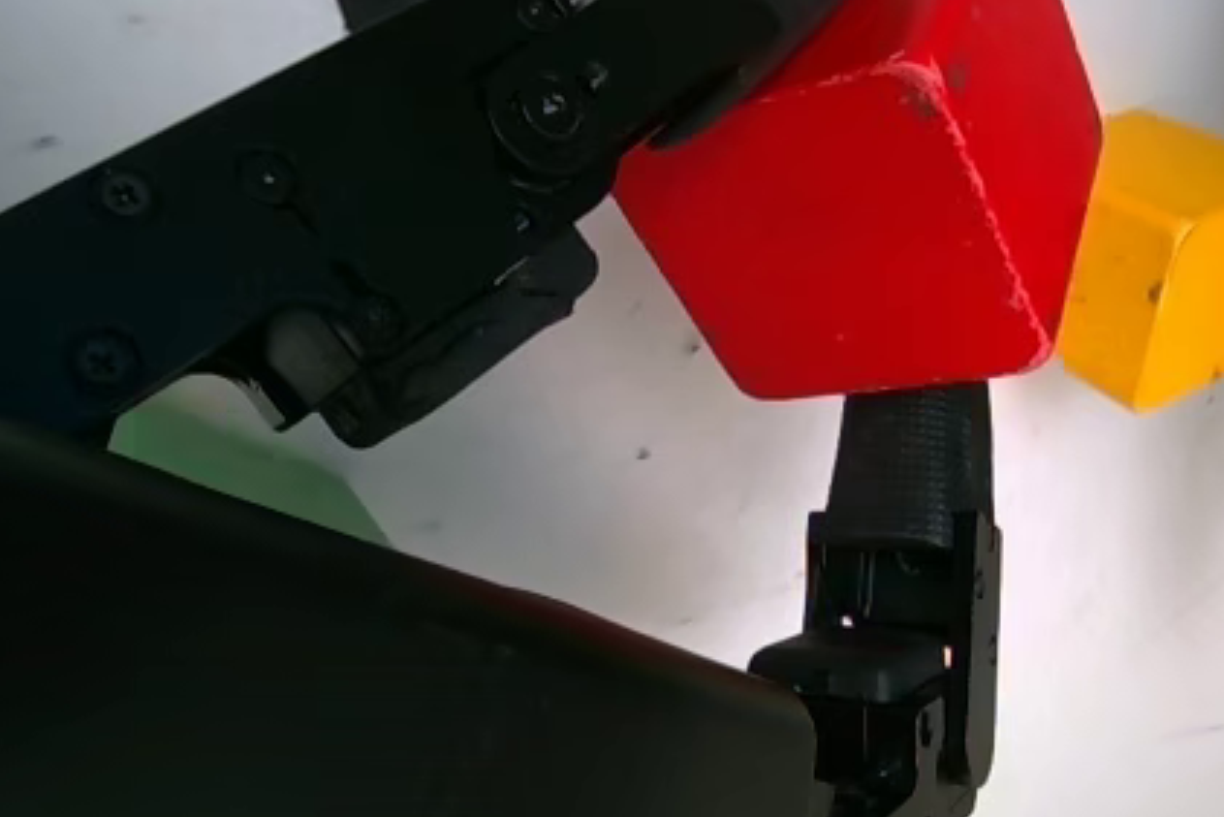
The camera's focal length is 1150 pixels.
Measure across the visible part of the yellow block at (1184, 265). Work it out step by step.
True size ~ 6.5 cm
Opposite edges: (1149, 408), (1216, 137)
Size in the image = sqrt((1216 - 1149)**2 + (408 - 137)**2) = 279 px
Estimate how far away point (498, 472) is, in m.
0.230
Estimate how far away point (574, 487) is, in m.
0.243
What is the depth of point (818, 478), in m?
0.287
